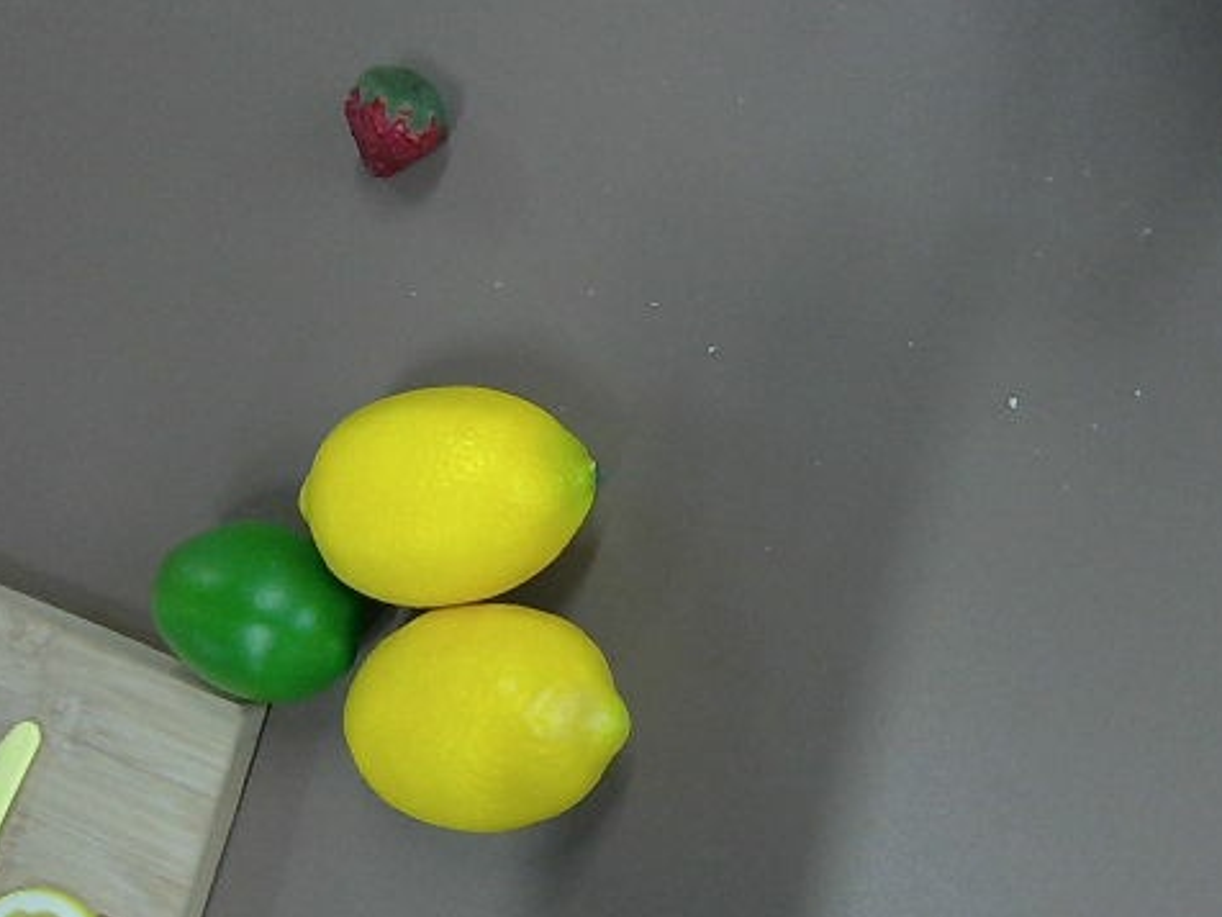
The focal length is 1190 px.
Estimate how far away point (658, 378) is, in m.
0.391
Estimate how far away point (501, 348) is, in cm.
40.2
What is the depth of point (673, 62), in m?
0.396
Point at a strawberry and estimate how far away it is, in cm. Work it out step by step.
Position in the image: (396, 109)
Edges: (370, 68), (416, 159)
Span in pixels = √((416 − 370)² + (159 − 68)²) = 102 px
Real span ≈ 3.2 cm
Distance = focal length × real span / span in pixels = 1190 × 3.2 / 102 = 37.3 cm
